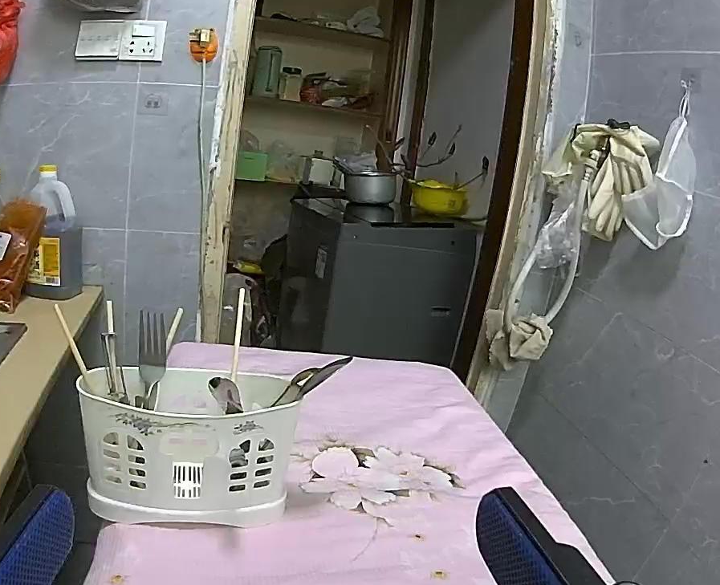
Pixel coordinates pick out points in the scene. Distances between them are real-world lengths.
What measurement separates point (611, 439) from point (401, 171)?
5.111 feet

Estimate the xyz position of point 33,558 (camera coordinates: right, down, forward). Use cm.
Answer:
(-6.3, 5.2, 7.1)

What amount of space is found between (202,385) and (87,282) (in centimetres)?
63.0

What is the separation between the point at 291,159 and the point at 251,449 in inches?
78.48

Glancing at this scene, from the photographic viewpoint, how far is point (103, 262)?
34.93 inches

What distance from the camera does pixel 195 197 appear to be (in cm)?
91.4

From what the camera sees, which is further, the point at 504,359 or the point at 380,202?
the point at 380,202

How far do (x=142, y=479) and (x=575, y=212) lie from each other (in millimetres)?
970

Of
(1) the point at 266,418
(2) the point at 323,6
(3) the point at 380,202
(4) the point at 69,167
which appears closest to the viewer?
(1) the point at 266,418

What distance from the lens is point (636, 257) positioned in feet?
3.099

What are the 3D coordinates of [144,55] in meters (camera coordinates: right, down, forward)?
(-0.380, -0.459, 0.790)

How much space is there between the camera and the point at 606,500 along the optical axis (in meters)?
0.922

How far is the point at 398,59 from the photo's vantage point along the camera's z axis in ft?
6.916

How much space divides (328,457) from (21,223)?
2.199ft

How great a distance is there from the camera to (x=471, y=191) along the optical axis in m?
1.673

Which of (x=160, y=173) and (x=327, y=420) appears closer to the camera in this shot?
(x=327, y=420)

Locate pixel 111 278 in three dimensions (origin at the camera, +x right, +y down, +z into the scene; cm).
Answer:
(-49.1, -3.8, 90.1)

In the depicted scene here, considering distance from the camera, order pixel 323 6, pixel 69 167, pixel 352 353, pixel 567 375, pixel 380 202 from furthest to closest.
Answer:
pixel 323 6 → pixel 380 202 → pixel 352 353 → pixel 567 375 → pixel 69 167

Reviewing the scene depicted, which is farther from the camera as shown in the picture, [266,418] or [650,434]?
[650,434]

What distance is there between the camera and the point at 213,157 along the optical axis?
0.902 m

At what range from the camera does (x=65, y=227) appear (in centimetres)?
76.3

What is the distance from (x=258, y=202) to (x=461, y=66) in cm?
109.8

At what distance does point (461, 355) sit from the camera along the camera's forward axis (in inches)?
53.38
